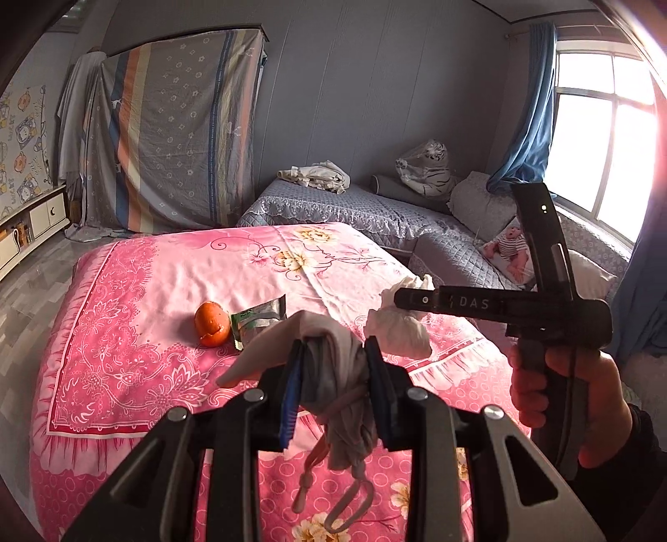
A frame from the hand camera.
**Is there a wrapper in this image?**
Yes.

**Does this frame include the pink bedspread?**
Yes.

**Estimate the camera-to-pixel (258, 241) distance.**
55.9 centimetres.

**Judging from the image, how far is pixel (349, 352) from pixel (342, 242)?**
53.6 centimetres.

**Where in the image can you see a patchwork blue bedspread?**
I'd need a view that shows the patchwork blue bedspread, and this one doesn't.

